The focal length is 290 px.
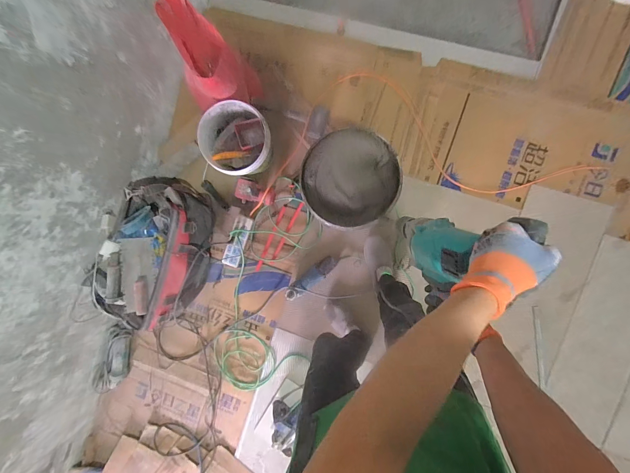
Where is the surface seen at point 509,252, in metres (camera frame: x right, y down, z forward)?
(0.233, 0.020, 0.348)

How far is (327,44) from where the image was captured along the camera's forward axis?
3.865ft

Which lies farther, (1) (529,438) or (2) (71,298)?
(2) (71,298)

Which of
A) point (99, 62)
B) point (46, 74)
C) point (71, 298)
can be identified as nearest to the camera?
point (46, 74)

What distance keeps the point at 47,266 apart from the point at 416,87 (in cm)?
142.6

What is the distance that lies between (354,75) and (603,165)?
3.223 feet

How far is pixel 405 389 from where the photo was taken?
0.25 metres

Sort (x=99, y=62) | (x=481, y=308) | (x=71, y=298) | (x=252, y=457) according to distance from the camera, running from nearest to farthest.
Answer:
(x=481, y=308) → (x=99, y=62) → (x=71, y=298) → (x=252, y=457)

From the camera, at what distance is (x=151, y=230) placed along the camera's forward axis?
3.380 ft

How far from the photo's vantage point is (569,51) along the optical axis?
41.33 inches

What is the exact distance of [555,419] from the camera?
32.8cm

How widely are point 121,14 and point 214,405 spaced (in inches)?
58.26

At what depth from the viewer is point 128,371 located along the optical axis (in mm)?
1313

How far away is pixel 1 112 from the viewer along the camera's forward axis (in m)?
0.68

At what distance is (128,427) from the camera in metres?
1.33

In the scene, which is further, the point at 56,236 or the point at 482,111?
the point at 482,111

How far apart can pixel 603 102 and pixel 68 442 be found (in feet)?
8.20

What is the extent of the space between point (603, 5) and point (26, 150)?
1.88 m

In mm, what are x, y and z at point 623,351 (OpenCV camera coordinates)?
(1149, 427, 1081)

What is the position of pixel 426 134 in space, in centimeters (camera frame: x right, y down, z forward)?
(43.9, -40.3, 114.9)

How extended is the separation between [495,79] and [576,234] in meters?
0.67

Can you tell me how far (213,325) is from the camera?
1.29 m

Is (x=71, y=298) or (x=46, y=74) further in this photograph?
(x=71, y=298)
